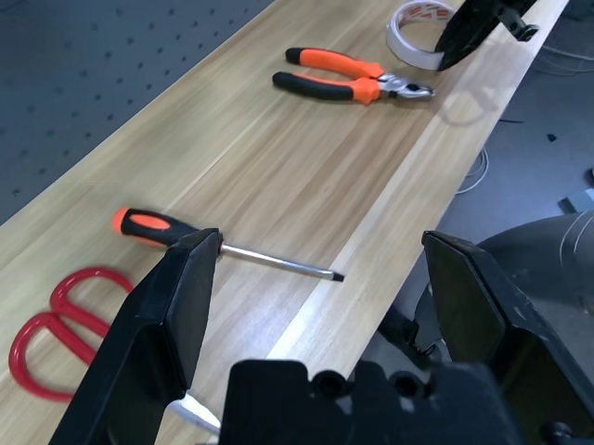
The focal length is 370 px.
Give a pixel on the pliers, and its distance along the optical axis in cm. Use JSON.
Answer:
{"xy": [368, 89], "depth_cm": 34.2}

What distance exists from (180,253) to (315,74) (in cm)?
31.8

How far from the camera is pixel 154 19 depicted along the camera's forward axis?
306 millimetres

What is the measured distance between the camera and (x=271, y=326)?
0.259 metres

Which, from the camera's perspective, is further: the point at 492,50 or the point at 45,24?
the point at 492,50

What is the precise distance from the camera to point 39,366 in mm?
246

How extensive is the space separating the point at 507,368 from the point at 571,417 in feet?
0.052

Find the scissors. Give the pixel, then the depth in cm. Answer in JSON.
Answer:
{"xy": [46, 324], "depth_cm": 25.2}

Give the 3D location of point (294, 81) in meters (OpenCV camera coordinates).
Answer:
(-0.001, -0.136, 0.349)

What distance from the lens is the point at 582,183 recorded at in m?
1.024

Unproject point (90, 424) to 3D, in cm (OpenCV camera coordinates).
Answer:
(-3.4, 3.3, 5.9)

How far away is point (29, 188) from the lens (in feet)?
0.958

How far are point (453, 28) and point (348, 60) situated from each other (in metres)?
0.102

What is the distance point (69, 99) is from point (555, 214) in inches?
44.35

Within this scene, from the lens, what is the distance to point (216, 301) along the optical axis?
0.877ft

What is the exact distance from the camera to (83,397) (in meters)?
0.064

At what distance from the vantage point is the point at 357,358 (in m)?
0.249

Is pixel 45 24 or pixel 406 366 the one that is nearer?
pixel 45 24

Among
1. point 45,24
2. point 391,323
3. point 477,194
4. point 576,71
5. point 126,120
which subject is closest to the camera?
point 45,24
